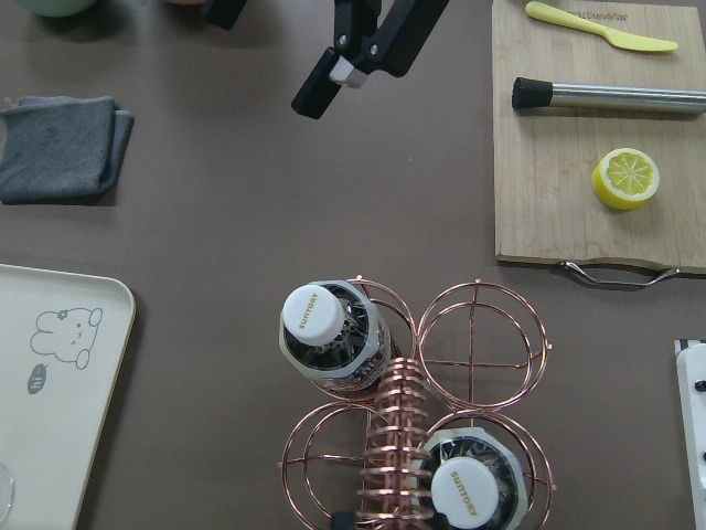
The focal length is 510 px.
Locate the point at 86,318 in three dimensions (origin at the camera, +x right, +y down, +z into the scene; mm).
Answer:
(-260, 49, 500)

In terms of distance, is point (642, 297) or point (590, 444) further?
point (642, 297)

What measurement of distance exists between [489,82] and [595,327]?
29.4cm

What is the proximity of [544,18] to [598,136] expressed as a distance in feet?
0.534

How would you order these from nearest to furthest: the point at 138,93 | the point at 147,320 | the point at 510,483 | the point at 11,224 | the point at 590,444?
the point at 510,483
the point at 590,444
the point at 147,320
the point at 11,224
the point at 138,93

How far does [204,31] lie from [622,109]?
1.597ft

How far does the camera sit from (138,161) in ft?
1.828

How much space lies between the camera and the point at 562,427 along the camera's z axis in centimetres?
46.2

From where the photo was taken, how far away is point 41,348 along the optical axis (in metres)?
0.491

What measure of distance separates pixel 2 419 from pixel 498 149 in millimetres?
552

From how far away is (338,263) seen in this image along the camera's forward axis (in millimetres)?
516

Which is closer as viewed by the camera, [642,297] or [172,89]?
[642,297]

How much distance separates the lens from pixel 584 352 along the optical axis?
48.4 cm

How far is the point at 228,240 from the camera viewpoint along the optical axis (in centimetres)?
52.6

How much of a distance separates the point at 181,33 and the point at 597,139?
493mm

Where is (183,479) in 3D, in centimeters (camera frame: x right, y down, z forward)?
(-15.0, 18.7, 45.2)

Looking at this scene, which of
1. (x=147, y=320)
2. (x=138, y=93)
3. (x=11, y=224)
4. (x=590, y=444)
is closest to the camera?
(x=590, y=444)

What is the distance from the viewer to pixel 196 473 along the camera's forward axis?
454 millimetres

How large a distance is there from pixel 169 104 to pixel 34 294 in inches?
9.78

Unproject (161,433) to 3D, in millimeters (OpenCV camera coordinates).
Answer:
(-174, 150, 465)

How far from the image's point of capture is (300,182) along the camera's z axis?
0.547 meters

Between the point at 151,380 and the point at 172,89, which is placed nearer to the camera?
the point at 151,380

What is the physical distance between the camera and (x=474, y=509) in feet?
0.996
